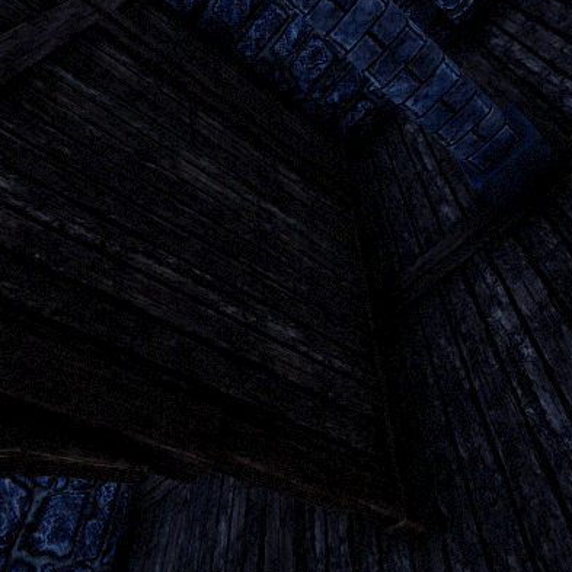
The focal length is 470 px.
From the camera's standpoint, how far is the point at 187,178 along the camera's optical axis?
3061mm

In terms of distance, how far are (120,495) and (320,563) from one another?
3.66 m

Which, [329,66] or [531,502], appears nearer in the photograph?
[531,502]

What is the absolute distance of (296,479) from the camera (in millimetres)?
2212

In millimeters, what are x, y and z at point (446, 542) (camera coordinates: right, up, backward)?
(847, -1296, -2579)

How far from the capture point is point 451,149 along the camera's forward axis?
2.87m

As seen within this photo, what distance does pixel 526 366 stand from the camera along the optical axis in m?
2.57

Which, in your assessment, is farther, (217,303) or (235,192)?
(235,192)

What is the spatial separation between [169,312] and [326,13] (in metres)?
1.75

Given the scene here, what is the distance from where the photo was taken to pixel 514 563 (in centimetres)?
225

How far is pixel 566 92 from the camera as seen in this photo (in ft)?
10.2

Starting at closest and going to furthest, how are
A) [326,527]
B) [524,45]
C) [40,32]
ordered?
[40,32] < [326,527] < [524,45]

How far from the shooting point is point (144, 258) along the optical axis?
243cm

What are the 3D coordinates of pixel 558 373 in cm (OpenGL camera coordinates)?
(142, -44, -240)

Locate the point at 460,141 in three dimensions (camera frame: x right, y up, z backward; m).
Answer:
(1.13, 0.94, -2.81)

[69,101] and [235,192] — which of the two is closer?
[69,101]

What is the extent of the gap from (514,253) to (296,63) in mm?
3489

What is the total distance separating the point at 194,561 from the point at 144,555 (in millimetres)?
1128

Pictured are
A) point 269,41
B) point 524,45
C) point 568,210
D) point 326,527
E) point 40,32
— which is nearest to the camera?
point 568,210

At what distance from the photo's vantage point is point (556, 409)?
2.34 m

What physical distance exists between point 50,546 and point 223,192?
14.4ft

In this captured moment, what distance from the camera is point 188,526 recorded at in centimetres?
492

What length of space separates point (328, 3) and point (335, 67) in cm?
304
